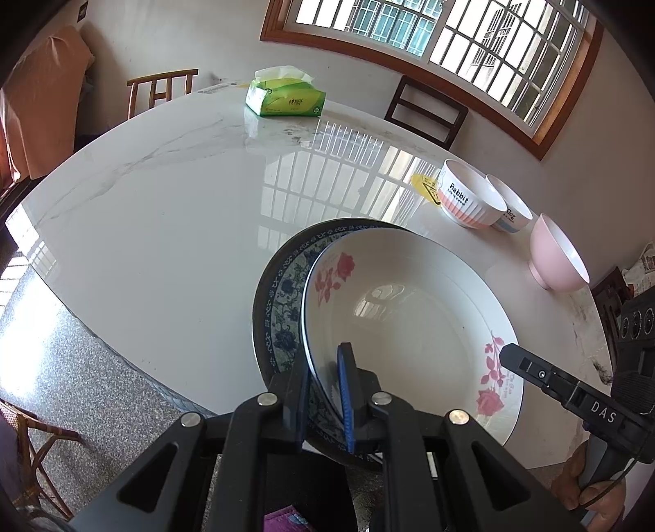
Q: the spot at pixel (225,106) further than 20 cm from cam
Write 1 for yes and 0 for no.
A: 1
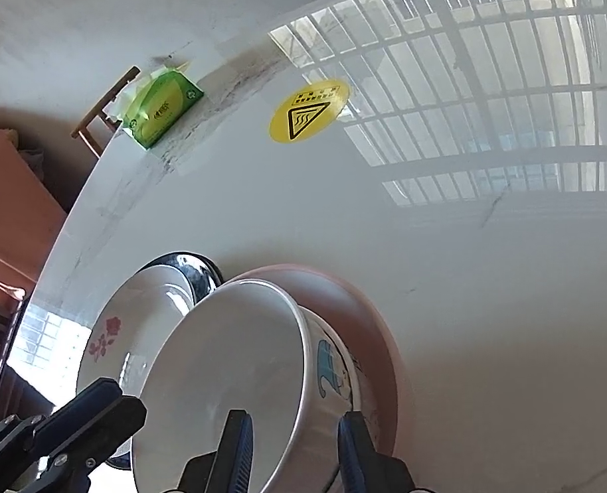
Q: the spot at pixel (352,93) further than 20 cm from cam
Write 1 for yes and 0 for no.
A: 1
